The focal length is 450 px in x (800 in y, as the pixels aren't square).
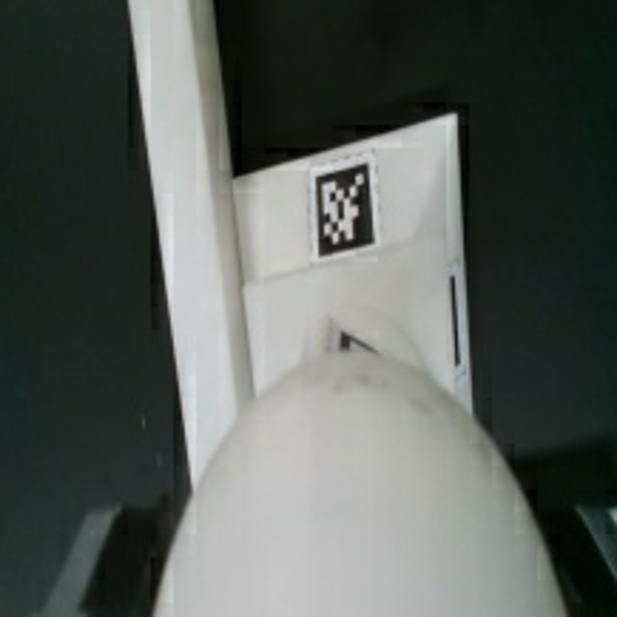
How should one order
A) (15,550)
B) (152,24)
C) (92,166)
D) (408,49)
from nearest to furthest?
(152,24) → (408,49) → (92,166) → (15,550)

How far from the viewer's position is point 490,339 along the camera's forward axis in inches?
7.26

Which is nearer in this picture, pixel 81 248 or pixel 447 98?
pixel 447 98

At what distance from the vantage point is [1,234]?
0.661ft

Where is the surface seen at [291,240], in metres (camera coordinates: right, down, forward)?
(-0.007, -0.015, 0.176)

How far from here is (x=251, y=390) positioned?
177 millimetres

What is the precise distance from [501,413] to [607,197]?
0.06 metres

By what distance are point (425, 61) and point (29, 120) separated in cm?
16.5

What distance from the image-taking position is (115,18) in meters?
0.18

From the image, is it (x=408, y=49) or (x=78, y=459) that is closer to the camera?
(x=408, y=49)

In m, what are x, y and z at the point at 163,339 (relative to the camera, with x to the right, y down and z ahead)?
(-0.064, 0.008, 0.199)

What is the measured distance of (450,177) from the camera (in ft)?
0.55

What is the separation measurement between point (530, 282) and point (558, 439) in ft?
0.13

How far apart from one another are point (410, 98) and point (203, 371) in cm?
9.9

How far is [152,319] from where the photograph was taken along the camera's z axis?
0.20 metres

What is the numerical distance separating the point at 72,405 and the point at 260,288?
99mm

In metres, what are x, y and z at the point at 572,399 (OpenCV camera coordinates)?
(0.109, 0.021, 0.184)

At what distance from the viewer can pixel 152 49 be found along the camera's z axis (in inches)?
6.04

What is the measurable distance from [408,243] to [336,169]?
0.03m

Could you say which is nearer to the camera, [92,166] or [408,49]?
[408,49]

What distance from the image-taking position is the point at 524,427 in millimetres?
188

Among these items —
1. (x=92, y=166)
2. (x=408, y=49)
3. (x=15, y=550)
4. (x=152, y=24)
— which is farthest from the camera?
(x=15, y=550)

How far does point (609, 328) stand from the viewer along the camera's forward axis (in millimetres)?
179
